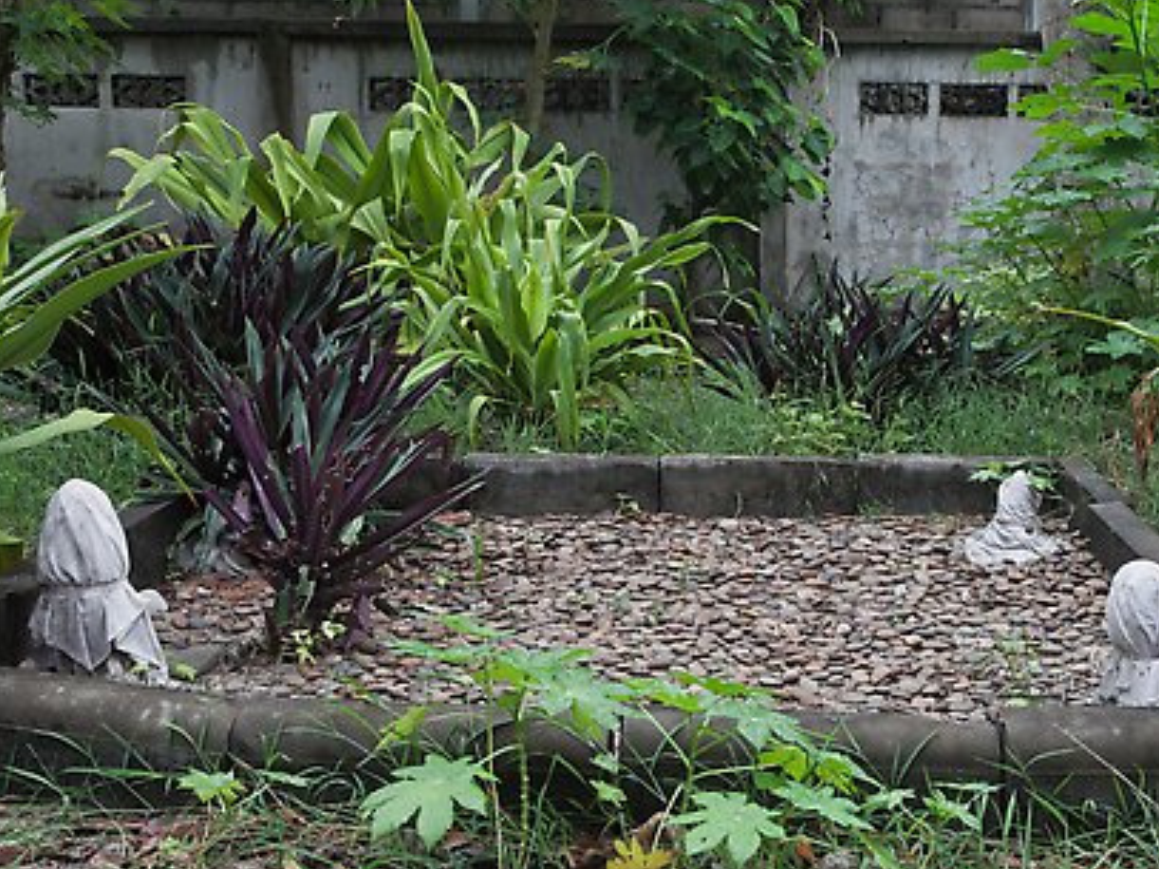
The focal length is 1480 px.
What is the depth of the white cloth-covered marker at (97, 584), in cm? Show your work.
Opposite edges: (92, 482), (92, 676)
Real span across the line of sight ≈ 31.9 cm
Span in the image = 676 − 482 = 194 px
Distance = focal length × real span ÷ span in the image = 1480 × 31.9 ÷ 194 = 243.4 cm
